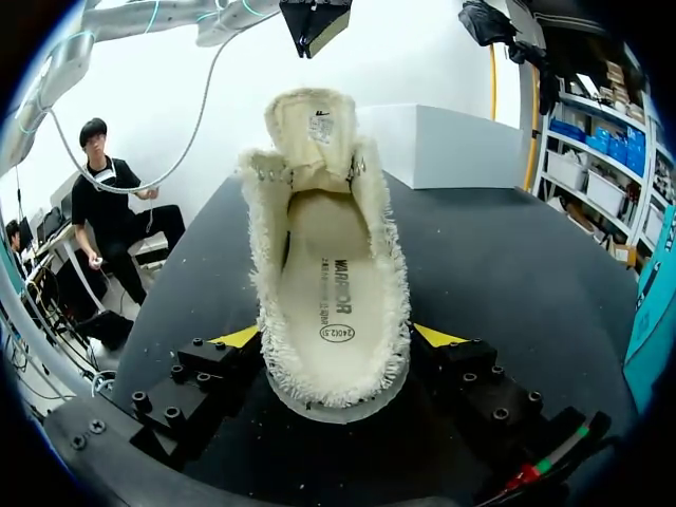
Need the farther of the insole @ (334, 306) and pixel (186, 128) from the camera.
pixel (186, 128)
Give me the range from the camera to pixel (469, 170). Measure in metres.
about 0.344 meters
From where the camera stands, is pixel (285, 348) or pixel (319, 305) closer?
pixel (285, 348)
